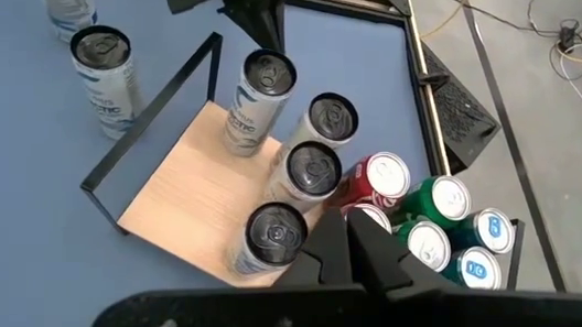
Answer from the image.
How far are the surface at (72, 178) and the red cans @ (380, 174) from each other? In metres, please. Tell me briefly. Best guess: 0.370m.
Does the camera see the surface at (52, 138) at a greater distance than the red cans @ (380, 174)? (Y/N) Y
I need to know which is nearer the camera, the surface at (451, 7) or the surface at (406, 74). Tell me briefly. The surface at (406, 74) is closest.
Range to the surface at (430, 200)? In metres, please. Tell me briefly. Close to 0.386m.
